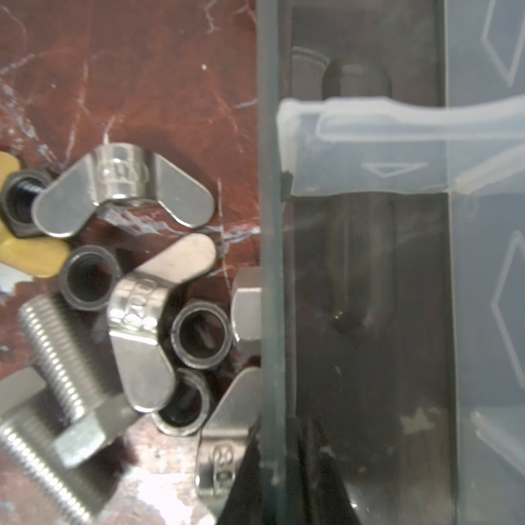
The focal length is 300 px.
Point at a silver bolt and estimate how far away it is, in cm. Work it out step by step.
Pixel: (80, 376)
Endpoints: (26, 302), (105, 446)
Apparent span = sqrt((105 - 26)^2 + (446 - 302)^2) = 164 px
Real span: about 5.1 cm
Depth = focal length * real span / apparent span = 300 * 5.1 / 164 = 9.3 cm
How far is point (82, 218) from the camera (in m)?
0.10
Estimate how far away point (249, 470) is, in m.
0.07
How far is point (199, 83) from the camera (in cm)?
11.1
